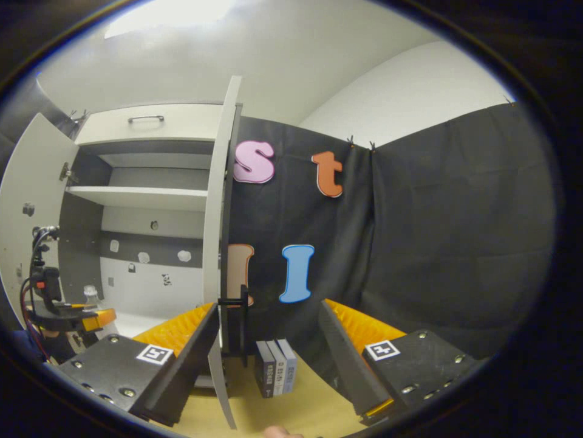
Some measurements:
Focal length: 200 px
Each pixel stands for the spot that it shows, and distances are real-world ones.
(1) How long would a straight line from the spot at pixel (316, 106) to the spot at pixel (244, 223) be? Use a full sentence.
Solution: As the crow flies, the spot at pixel (316, 106) to the spot at pixel (244, 223) is 159.5 centimetres.
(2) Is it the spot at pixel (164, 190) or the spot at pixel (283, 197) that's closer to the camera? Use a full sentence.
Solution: Of the spot at pixel (164, 190) and the spot at pixel (283, 197), the one in front from the camera's view is the spot at pixel (164, 190).
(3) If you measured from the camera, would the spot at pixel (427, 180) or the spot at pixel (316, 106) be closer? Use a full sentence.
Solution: Of the spot at pixel (316, 106) and the spot at pixel (427, 180), the one nearer the lens is the spot at pixel (427, 180).
